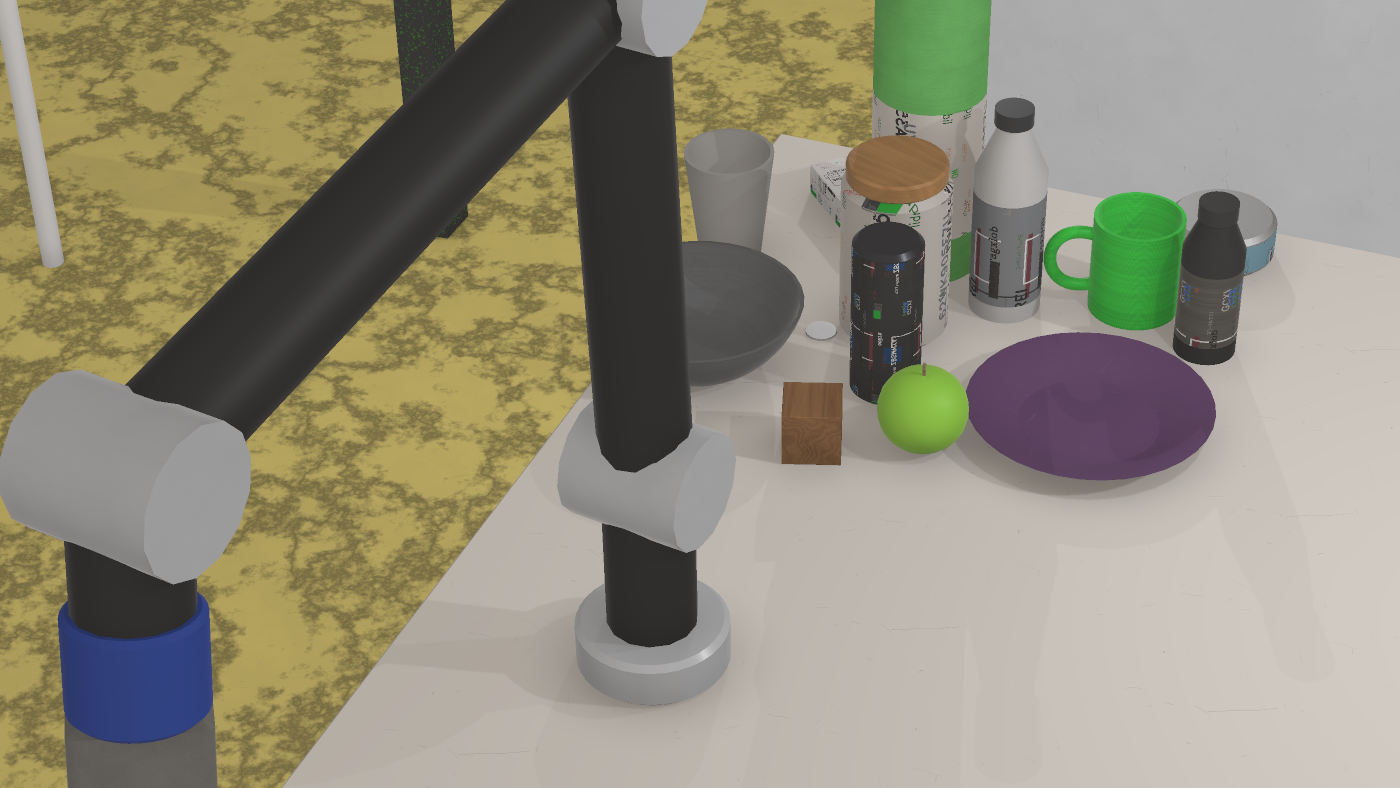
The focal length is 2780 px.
Measured from the camera, the spot at (876, 257) is 2.00 m away.
The camera is separated from the block near (811, 423) by 2.00 m.
The range from the camera to the can near (885, 305) is 2.02 m.
In terms of distance to the camera, between the cup near (729, 185) and the spot at (362, 85) the larger belongs to the spot at (362, 85).
